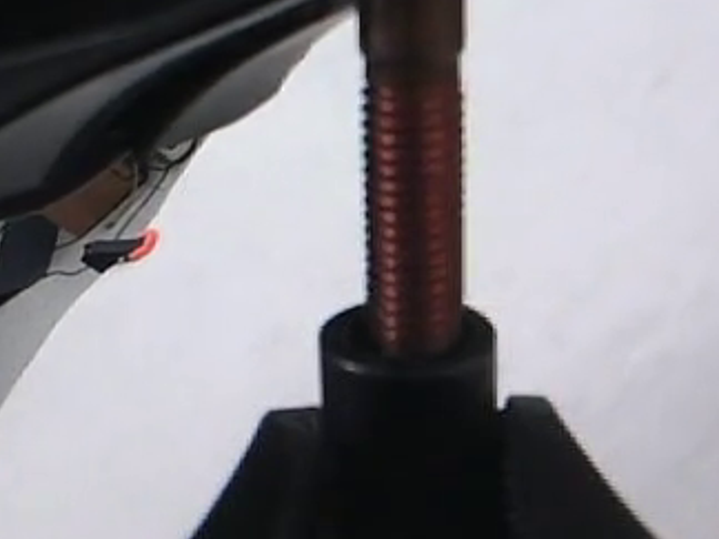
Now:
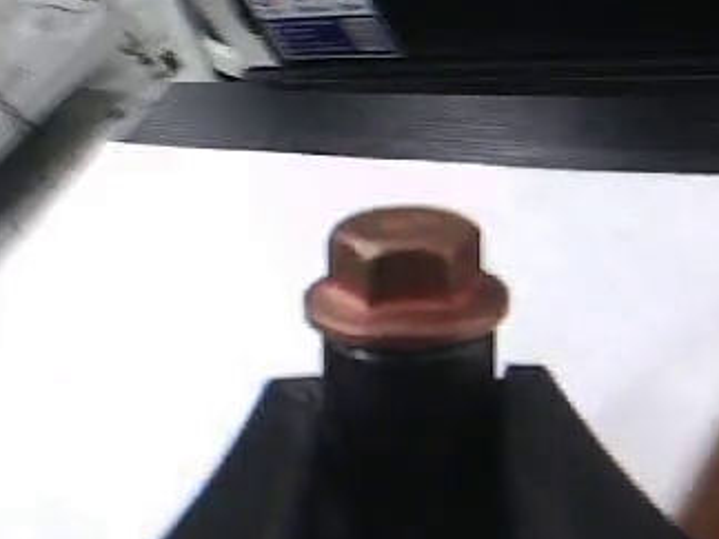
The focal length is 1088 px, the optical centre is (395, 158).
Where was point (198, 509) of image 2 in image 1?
on the gripper
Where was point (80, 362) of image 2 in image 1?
[560, 77]
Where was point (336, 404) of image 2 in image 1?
on the gripper
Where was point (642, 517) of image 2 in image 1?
on the gripper
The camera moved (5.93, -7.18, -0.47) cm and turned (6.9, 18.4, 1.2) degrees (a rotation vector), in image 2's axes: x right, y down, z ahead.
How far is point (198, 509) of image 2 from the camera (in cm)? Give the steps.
Match in image 1: it moves with the camera, so can't triangulate
Estimated depth ≈ 9.5 cm
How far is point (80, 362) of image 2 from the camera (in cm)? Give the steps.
Match in image 1: (560, 77)
Lens distortion: small
With the camera's turn undone = (560, 77) rotated by (-6.9, -18.4, -1.2) degrees = (207, 210)
Shift in y = 210 - 362 = -152 px
Pixels from centre = 210 - 158 = 52 px
Depth = (focal length * move down - pixels from centre * move ahead) / shift = (1088 * (-7.18) - 52 * (-0.47)) / (-152) = (-7811.84 - (-24.44)) / (-152) = -7787.4 / (-152) = 51.2 cm
